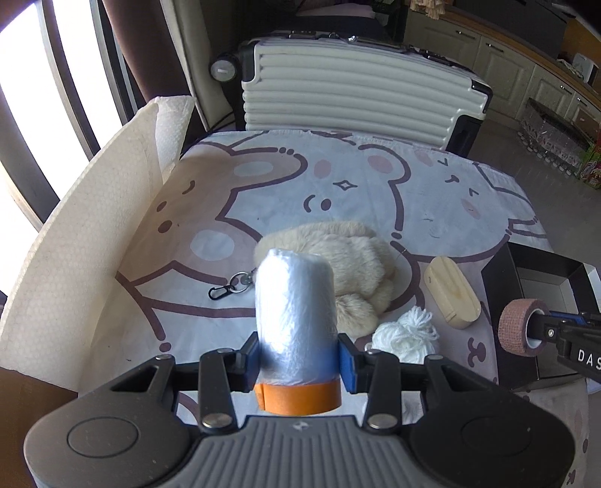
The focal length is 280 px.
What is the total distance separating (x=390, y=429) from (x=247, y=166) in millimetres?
461

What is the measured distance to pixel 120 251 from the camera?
342 mm

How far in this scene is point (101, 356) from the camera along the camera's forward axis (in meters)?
0.276

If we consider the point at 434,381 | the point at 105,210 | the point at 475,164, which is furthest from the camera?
the point at 475,164

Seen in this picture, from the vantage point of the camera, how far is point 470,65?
33.63 inches

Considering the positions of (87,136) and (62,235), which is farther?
(87,136)

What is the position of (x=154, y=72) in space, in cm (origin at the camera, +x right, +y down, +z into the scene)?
(-25.3, -35.4, 34.7)

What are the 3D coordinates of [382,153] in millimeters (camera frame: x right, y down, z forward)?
(152, -223, 466)

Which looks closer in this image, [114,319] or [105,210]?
[105,210]

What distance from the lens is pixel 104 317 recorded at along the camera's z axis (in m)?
0.306

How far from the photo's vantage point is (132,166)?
304mm

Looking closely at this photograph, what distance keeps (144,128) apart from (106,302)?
24.8 centimetres

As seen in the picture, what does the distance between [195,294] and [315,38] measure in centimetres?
50.1

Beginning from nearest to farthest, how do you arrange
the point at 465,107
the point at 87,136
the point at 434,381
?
the point at 434,381 → the point at 87,136 → the point at 465,107

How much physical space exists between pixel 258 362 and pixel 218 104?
21.42 inches

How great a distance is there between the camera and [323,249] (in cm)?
26.3

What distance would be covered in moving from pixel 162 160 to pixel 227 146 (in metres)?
0.125

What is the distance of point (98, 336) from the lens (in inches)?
11.46

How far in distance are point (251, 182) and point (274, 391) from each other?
1.201ft

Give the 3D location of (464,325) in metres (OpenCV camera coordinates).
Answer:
(0.191, 0.059, 0.283)

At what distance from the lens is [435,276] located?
306 mm

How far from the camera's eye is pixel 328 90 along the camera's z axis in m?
0.425

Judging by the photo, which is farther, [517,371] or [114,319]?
[114,319]
